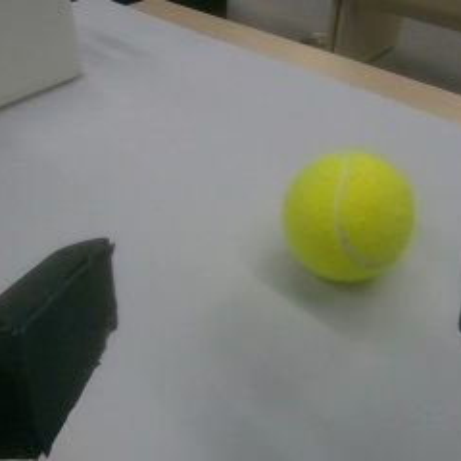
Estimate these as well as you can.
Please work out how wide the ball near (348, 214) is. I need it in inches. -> Just about 2.5in.
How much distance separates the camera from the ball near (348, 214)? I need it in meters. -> The depth is 0.189m.
